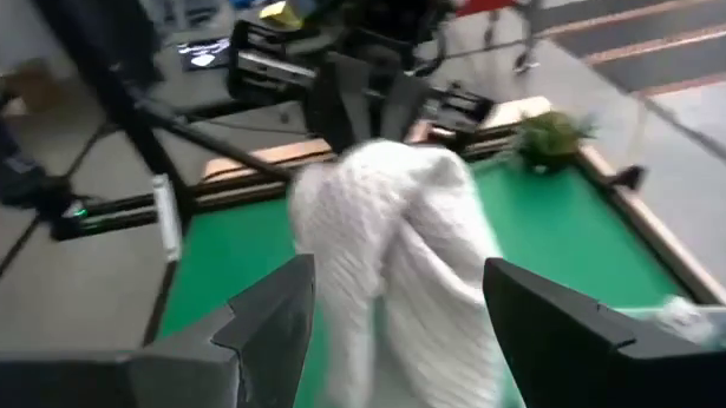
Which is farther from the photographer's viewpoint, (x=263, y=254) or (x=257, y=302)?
(x=263, y=254)

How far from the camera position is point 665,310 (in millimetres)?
322

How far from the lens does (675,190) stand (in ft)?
5.57

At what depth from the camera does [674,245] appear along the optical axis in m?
0.52

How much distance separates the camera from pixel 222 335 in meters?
0.06

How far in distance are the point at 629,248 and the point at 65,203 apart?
3.223 ft

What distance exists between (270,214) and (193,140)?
0.19 m

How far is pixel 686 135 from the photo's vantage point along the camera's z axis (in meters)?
1.95

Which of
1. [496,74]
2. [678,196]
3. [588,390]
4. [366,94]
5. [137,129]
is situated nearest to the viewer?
[588,390]

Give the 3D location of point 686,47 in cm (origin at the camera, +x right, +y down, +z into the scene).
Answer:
(218.8, -105.8, 256.0)

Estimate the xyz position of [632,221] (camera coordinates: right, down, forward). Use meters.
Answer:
(0.405, 0.026, 0.569)

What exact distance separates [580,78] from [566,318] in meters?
2.92

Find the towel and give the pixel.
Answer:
(390, 247)

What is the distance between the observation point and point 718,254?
1.44 metres

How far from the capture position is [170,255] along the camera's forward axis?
0.68m

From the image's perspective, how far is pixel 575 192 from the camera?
2.087ft

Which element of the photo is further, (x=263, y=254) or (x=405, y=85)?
(x=263, y=254)
